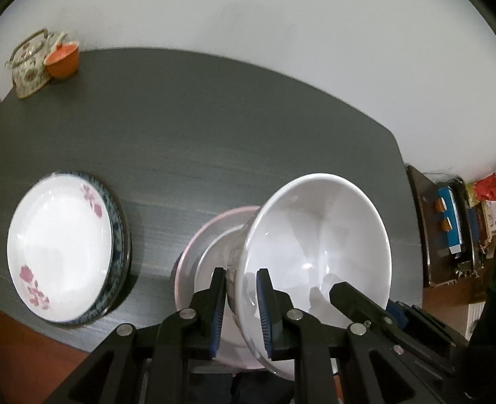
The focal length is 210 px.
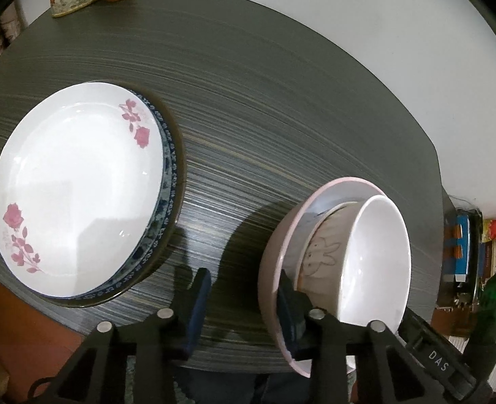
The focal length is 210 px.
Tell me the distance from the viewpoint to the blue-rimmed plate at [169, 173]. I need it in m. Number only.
0.136
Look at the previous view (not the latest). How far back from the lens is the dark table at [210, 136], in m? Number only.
0.298
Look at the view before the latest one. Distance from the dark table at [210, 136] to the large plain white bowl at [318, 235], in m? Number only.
0.215
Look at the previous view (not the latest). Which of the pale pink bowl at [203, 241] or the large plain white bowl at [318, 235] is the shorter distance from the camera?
large plain white bowl
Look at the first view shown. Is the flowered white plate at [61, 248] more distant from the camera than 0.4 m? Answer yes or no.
No.
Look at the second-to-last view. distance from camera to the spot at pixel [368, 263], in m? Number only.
0.139
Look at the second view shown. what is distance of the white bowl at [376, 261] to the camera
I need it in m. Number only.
0.150
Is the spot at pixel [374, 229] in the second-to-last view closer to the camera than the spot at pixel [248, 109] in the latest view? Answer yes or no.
Yes.
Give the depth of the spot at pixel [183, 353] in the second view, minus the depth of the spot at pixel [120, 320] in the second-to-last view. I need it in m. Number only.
-0.116
